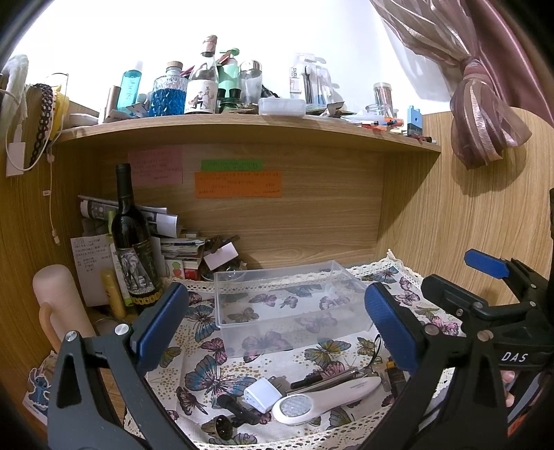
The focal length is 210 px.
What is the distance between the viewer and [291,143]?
480 millimetres

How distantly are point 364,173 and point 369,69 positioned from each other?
0.360 m

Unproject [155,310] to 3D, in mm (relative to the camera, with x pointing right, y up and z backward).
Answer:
(-52, -37, -76)

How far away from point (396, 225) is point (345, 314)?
1.163ft

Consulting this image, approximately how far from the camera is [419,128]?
1.285 feet

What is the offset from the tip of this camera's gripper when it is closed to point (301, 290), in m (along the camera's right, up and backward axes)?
(0.056, -0.118, -0.337)

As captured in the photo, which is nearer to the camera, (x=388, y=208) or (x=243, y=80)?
(x=243, y=80)

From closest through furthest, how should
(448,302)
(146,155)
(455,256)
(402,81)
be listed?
(448,302) → (455,256) → (146,155) → (402,81)

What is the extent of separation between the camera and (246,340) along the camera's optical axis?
0.263 m

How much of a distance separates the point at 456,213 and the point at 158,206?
67.8cm

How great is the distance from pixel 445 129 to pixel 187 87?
51.9cm

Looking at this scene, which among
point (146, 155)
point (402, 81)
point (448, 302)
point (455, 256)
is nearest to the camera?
point (448, 302)

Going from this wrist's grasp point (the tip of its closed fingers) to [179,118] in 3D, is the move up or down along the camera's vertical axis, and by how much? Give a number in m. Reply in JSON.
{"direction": "up", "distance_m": 0.175}

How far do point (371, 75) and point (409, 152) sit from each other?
298 millimetres

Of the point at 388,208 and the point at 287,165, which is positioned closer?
the point at 287,165

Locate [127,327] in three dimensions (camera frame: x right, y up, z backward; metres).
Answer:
(-0.058, -0.041, -0.060)

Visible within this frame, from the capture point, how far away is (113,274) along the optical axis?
12.07 inches

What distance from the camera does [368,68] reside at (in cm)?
49.9

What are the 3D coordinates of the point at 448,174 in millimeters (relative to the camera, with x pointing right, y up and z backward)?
(376, 108, -344)

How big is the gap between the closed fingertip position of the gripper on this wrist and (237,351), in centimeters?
21.1

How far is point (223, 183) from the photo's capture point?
1.583 ft

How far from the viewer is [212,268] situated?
440mm

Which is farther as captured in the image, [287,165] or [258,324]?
[287,165]

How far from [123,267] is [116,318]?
0.454ft

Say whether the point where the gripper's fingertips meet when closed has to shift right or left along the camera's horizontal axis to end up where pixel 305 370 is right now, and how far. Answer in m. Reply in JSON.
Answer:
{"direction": "right", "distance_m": 0.041}

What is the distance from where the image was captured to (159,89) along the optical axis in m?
0.248

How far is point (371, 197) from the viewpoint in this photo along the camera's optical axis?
0.583 m
